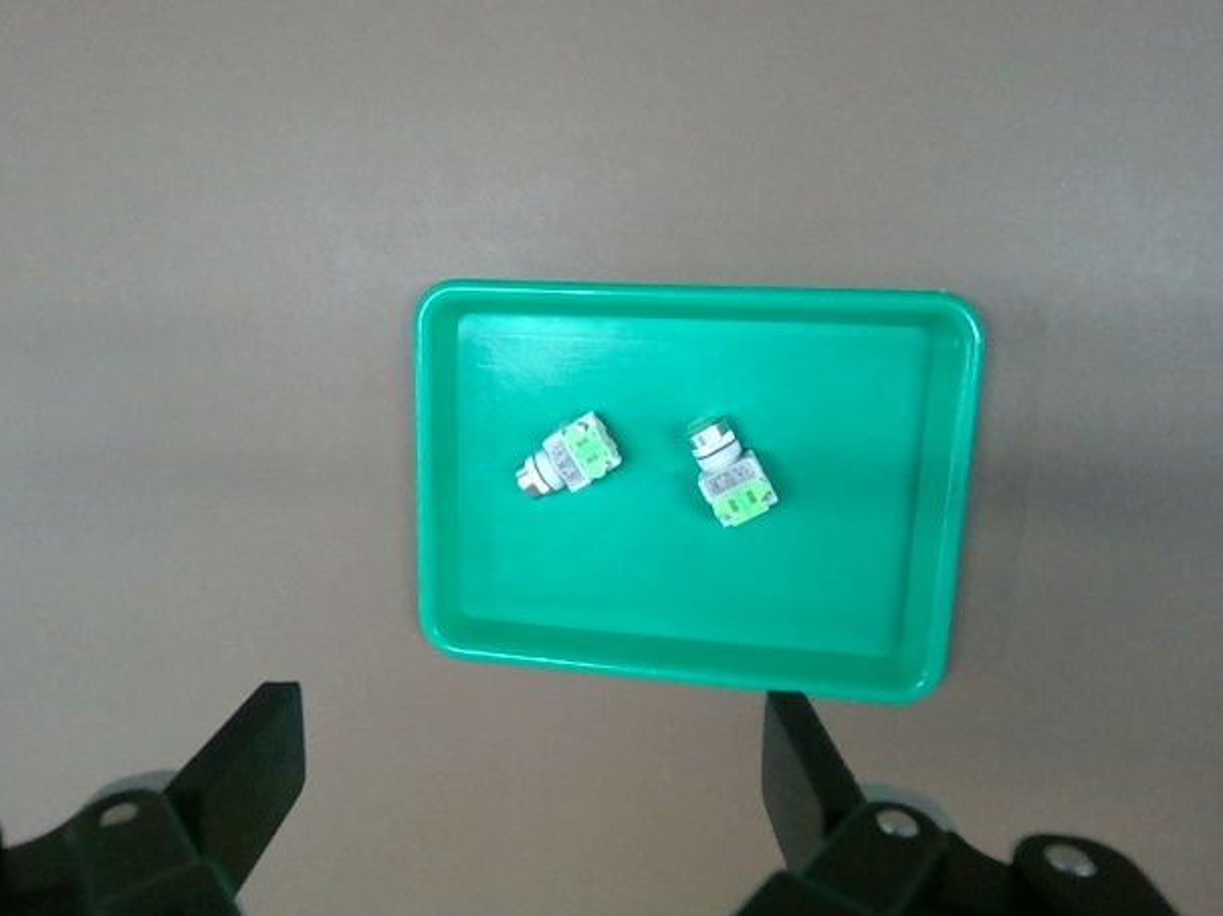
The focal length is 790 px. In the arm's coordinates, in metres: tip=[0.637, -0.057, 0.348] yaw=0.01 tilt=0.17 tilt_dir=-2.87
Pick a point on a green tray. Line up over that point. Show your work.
Green tray: at (459, 473)
Where the gripper would land: (657, 465)
Error right in the image ≈ -0.133 m
Error up in the image ≈ -0.007 m
Image right, in the arm's axes = (cos(yaw), sin(yaw)) = (cos(0.01), sin(0.01)) = (1.000, 0.010)
Image up, in the arm's axes = (-sin(yaw), cos(yaw)) = (-0.010, 1.000)
Move = error right × image right + error up × image up = -0.133 × (1.000, 0.010) + (-0.007) × (-0.010, 1.000) = (-0.133, -0.008) m
New position = tip + move = (0.637, -0.057) + (-0.133, -0.008) = (0.504, -0.065) m
Distance to move = √((-0.133)² + (-0.008)²) = 0.133 m
Lined up before the move (within 0.02 m)? 0.133 ≥ 0.02, so no
